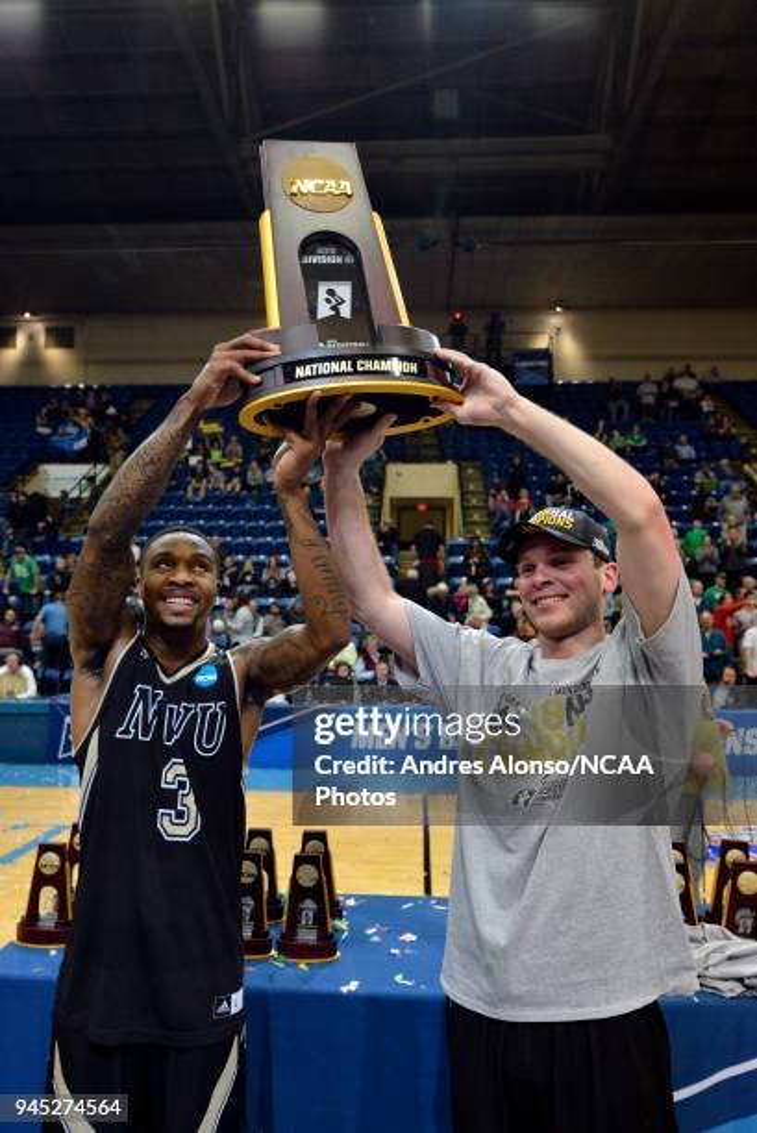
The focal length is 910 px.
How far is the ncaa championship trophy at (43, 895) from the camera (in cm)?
284.6
